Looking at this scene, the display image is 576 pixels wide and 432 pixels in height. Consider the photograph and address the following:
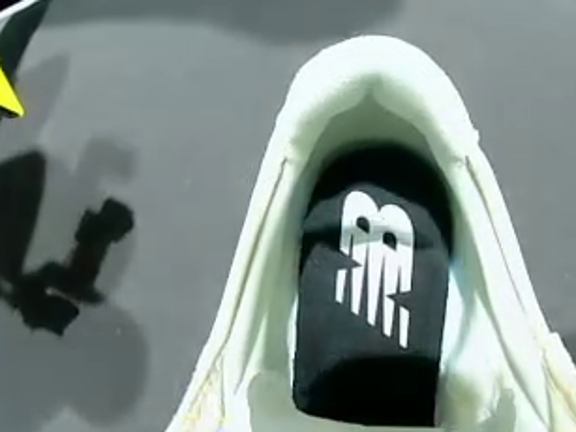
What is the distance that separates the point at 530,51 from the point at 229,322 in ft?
0.884

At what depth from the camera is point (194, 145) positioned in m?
0.250

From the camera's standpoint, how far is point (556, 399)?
0.082m

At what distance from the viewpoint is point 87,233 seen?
247 mm

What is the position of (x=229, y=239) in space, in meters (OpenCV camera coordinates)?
(-0.033, 0.012, 0.222)

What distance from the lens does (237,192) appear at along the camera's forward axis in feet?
0.758

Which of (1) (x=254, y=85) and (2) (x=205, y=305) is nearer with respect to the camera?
(2) (x=205, y=305)

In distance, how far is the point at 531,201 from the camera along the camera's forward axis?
0.195 meters

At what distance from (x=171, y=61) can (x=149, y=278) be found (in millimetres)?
166

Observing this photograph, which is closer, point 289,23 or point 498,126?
point 498,126

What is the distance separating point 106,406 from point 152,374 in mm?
43

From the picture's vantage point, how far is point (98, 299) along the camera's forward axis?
22.9 centimetres

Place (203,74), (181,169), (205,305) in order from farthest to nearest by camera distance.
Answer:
(203,74) → (181,169) → (205,305)

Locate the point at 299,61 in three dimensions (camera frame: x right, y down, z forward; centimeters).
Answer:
(0.2, -10.6, 25.9)

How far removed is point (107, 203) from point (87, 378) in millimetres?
110

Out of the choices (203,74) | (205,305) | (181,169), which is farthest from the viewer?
(203,74)

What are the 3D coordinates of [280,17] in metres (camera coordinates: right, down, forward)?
(-0.015, -0.152, 0.280)

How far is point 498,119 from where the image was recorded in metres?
0.218

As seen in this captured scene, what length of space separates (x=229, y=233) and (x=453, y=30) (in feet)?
0.675

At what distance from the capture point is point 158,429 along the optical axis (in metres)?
0.194

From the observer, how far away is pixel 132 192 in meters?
0.248

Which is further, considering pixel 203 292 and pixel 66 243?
pixel 66 243

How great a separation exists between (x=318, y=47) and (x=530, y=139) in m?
0.152
